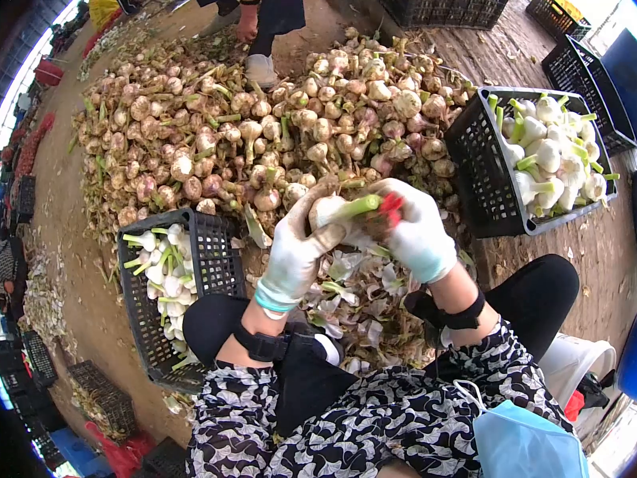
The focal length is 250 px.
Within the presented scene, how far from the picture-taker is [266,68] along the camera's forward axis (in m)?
0.622

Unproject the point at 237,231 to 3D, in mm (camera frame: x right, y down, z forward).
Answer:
(-231, -20, 671)

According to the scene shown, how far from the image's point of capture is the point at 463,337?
9.63 inches

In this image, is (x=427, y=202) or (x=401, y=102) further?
(x=401, y=102)

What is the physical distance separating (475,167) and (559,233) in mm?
387

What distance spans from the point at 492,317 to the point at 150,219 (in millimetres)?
692

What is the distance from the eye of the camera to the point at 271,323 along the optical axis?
274mm

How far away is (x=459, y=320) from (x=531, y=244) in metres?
0.493

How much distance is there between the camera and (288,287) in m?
0.264

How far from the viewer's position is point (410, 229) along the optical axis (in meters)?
0.226

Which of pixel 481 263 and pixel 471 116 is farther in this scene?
pixel 481 263

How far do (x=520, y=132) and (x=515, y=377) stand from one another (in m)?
0.447

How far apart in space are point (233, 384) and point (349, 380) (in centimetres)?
21.8

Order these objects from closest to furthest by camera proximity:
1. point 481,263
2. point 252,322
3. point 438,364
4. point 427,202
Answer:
point 427,202 < point 252,322 < point 438,364 < point 481,263

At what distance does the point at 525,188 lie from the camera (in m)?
0.313

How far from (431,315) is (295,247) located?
18.5 centimetres

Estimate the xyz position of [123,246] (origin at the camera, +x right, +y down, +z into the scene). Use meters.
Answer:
(-0.548, 0.028, 0.525)

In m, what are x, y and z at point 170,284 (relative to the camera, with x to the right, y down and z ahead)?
(-0.361, 0.111, 0.511)

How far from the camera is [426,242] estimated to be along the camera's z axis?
22.4 centimetres

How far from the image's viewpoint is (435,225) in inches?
9.11

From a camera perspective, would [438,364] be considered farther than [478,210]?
No

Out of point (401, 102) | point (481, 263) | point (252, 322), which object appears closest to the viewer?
point (252, 322)

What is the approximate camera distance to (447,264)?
0.742 feet
